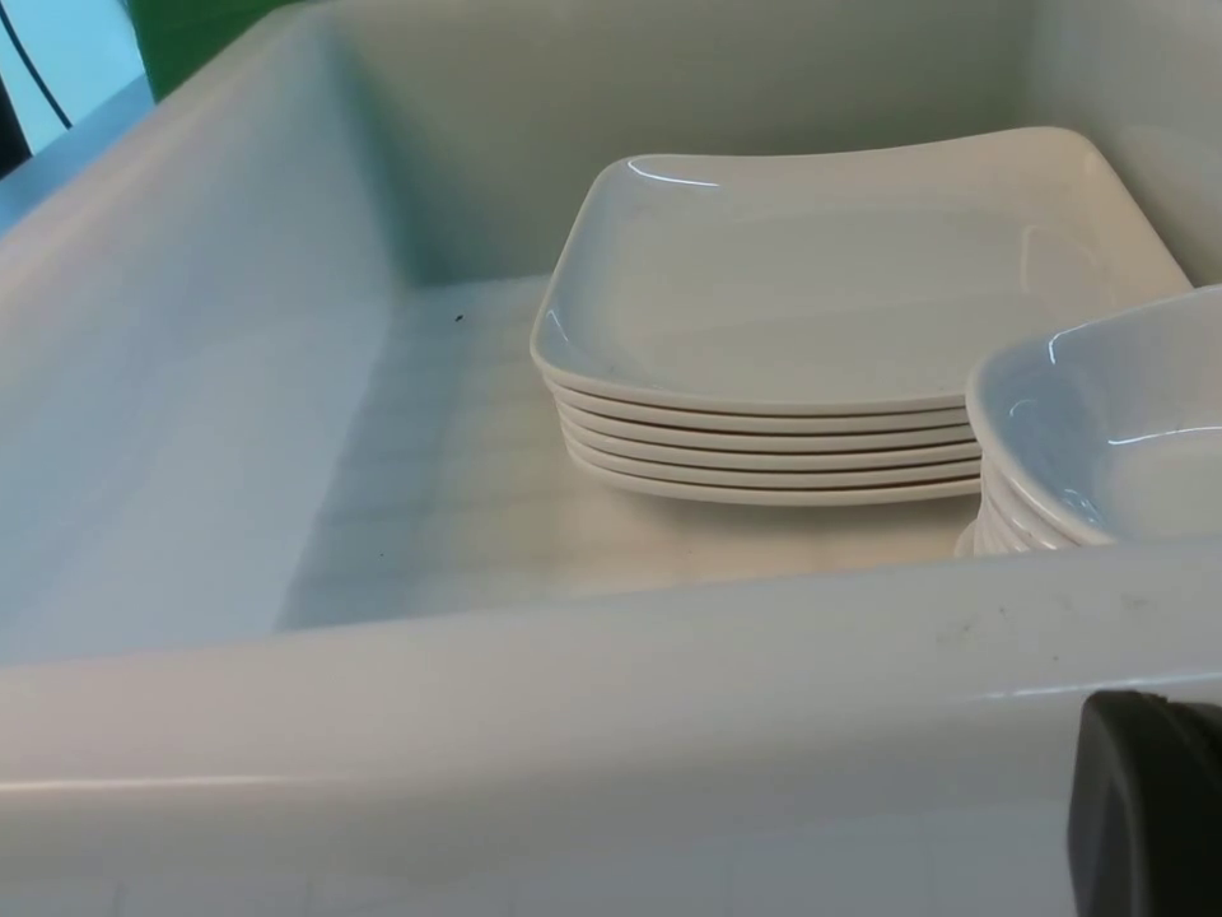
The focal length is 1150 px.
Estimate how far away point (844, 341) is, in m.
0.42
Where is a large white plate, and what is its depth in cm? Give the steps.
Position in the image: (787, 284)
Endpoints: (545, 300), (1170, 254)
Span in pixels = √((1170 − 545)² + (300 − 254)²) = 627 px
Actual span ≈ 23.6 cm
Depth = focal length × actual span / span in pixels = 1150 × 23.6 / 627 = 43.3 cm
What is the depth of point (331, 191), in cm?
51.1
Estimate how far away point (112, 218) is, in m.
0.33
